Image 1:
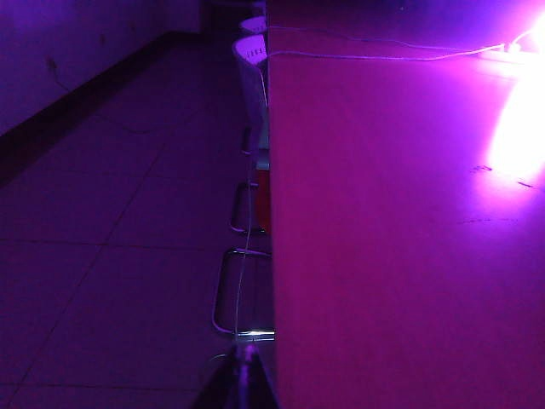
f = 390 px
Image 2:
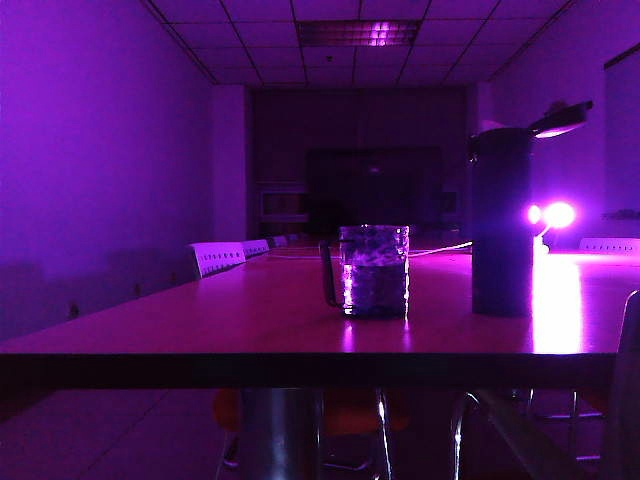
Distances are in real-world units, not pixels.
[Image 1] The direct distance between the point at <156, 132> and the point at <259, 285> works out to 1.7 meters.
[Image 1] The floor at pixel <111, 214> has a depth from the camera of 1.9 meters.
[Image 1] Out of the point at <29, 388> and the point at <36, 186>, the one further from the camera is the point at <36, 186>.
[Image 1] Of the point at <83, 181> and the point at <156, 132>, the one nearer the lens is the point at <83, 181>.
